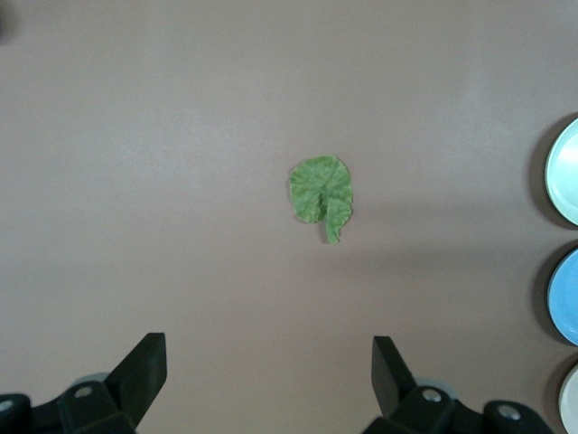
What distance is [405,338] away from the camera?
0.63 metres

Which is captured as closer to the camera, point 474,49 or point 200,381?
point 474,49

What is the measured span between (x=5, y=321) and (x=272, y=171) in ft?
1.84

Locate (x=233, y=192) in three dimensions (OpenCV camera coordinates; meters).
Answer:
(-0.099, -0.049, 0.597)

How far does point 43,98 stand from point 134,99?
0.15 meters

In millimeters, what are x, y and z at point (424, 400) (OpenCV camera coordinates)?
(40, 54, 104)

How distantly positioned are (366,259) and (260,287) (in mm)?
192

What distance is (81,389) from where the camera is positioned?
0.11 metres

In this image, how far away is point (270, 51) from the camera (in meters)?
0.56

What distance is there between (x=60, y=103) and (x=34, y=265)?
289mm

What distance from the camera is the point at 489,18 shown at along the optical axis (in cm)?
55.2

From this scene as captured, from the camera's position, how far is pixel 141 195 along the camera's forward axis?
1.971ft

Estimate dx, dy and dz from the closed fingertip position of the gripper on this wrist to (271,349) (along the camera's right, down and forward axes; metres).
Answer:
(-0.027, 0.171, 0.471)

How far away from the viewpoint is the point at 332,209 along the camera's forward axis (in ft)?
1.94

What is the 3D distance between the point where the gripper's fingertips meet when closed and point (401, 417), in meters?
0.08

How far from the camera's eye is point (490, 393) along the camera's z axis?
25.18 inches

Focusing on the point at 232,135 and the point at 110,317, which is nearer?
the point at 232,135

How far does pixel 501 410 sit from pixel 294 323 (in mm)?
548

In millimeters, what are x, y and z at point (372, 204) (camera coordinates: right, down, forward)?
(137, -27, 596)

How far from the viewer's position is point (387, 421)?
0.09 metres

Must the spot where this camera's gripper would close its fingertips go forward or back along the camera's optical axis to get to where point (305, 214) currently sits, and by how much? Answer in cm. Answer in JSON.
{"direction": "forward", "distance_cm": 43.3}

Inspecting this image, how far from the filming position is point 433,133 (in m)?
0.58

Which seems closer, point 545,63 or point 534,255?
point 545,63

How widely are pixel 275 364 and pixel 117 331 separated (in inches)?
11.63

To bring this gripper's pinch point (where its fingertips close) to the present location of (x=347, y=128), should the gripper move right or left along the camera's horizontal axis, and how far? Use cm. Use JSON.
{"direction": "right", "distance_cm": 10.2}
